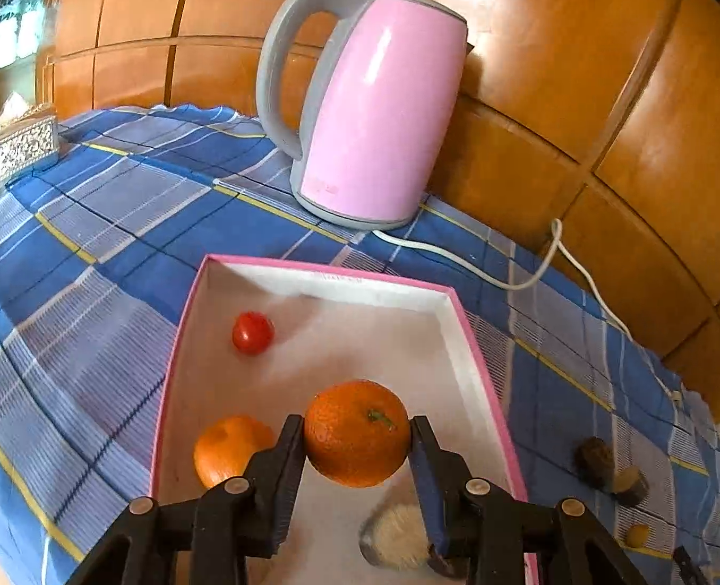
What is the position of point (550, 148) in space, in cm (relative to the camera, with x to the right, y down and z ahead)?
(26.4, -21.3, 37.2)

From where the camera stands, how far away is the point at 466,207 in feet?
1.541

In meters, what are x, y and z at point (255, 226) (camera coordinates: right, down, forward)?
(-0.098, -0.064, 0.293)

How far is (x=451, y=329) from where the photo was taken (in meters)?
0.243

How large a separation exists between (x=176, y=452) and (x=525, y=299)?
14.50 inches

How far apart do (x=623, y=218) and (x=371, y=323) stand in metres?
0.435

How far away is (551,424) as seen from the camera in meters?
0.231

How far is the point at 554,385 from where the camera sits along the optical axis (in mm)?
267

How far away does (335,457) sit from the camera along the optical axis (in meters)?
0.092

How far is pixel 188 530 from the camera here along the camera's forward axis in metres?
0.054

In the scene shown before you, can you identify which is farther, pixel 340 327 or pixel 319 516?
pixel 340 327

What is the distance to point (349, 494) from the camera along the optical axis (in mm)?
148

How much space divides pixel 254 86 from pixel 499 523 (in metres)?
0.638

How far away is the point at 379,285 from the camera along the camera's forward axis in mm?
241

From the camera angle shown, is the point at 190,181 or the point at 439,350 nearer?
the point at 439,350

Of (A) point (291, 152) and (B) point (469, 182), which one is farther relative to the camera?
(B) point (469, 182)

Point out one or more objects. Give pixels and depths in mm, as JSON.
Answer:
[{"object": "orange", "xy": [357, 433], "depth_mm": 93}, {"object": "small tomato", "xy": [253, 333], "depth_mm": 182}, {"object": "pink-rimmed box", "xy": [481, 361], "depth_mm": 211}]

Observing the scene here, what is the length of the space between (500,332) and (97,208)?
0.435 m
